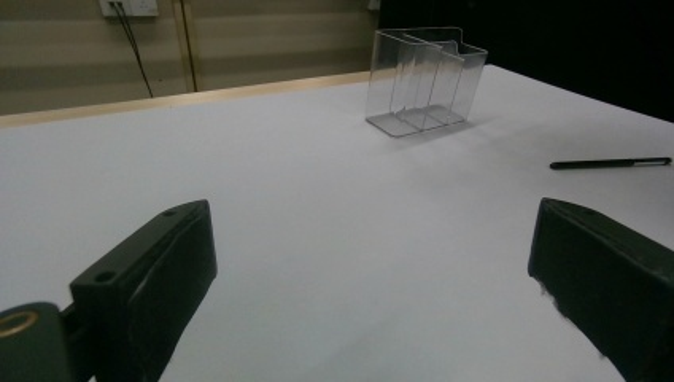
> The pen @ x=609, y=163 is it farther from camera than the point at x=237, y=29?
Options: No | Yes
No
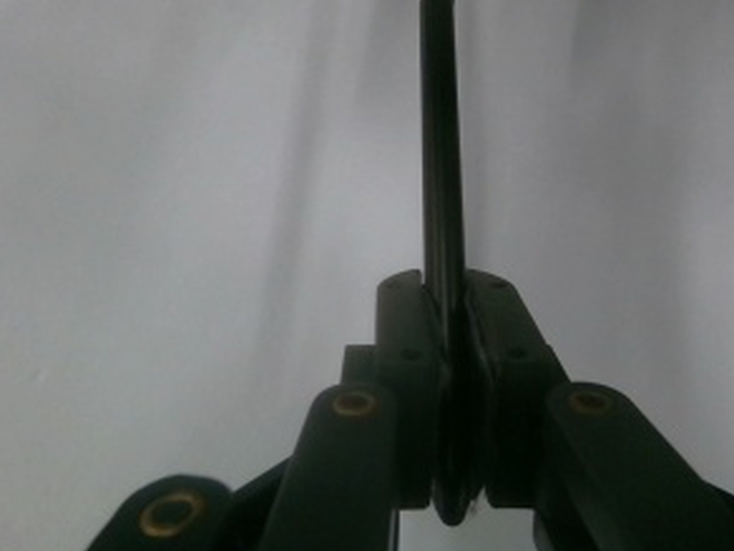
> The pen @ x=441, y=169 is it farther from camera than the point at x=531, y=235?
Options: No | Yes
No
